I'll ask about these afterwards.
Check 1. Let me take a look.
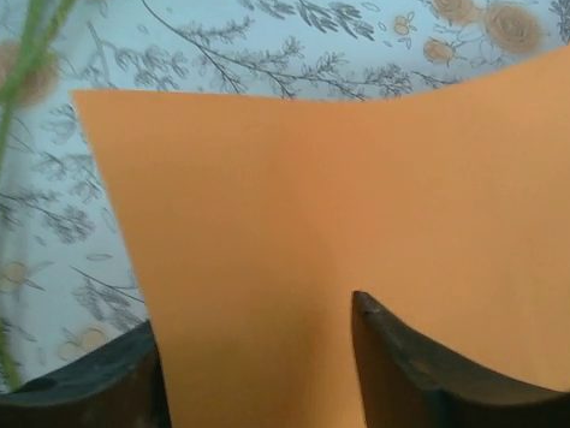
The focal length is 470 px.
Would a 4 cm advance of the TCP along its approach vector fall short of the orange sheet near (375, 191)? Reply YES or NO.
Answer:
YES.
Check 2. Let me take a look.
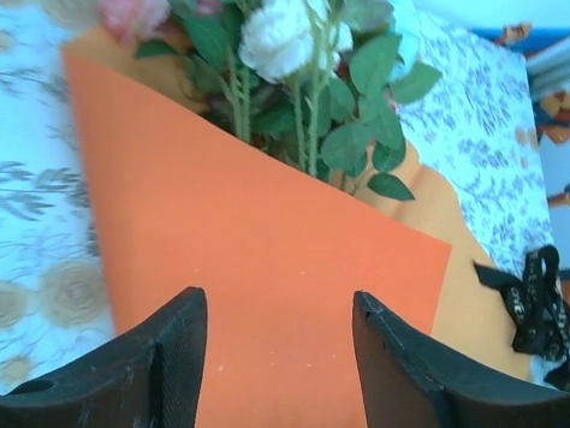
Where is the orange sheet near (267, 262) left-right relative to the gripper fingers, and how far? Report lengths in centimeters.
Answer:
0.7 cm to the left.
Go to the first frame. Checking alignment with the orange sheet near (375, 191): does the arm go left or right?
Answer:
Right.
